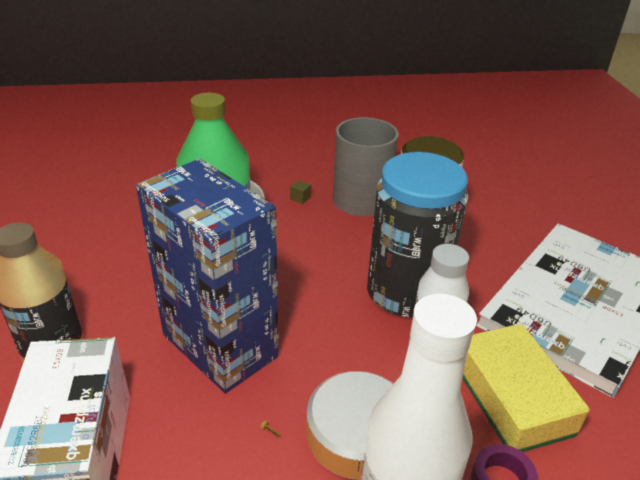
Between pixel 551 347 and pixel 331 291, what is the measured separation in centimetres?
22.3

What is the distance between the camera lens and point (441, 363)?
29.9 centimetres

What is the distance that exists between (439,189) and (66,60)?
2.461 ft

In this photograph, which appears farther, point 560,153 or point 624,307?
point 560,153

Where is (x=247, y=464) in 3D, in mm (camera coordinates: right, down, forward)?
(-58, 178, 487)

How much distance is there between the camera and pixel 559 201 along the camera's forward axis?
2.621 feet

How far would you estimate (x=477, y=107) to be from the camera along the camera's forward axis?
1014mm

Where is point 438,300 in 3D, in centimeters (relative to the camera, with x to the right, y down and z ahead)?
(5.9, 3.0, 30.6)

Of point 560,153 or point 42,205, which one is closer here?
point 42,205

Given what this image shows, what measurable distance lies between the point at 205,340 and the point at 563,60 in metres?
0.930

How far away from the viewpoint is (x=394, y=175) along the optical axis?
0.553m

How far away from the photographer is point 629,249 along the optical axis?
0.723 metres

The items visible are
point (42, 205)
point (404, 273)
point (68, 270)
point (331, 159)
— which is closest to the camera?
point (404, 273)

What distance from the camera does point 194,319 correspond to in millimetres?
517

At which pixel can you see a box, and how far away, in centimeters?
(213, 269), 45.1 centimeters

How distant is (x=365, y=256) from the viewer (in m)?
0.697

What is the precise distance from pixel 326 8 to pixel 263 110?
20.8 cm

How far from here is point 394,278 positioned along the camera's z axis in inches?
23.24
